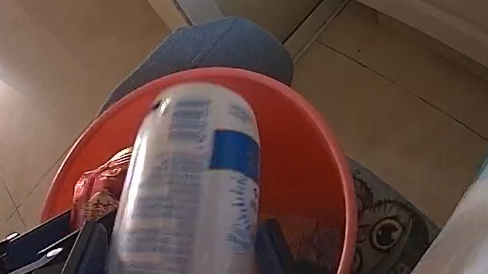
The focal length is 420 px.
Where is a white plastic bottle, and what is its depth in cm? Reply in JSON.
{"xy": [180, 266], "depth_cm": 9.9}
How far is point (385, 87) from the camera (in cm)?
74.5
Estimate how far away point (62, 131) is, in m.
1.14
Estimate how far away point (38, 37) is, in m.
1.46
